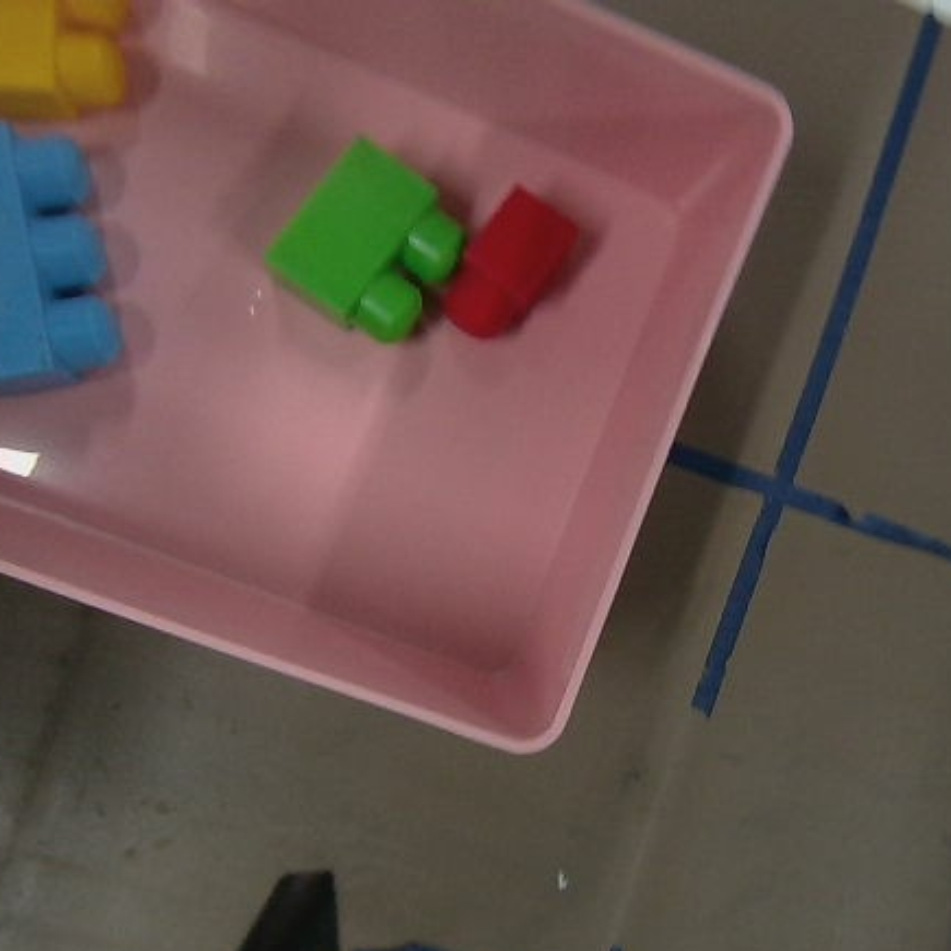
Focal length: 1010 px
object width the red block at (x=521, y=250) ... 3.4 cm
the red block at (x=521, y=250) actual length ... 6.0 cm
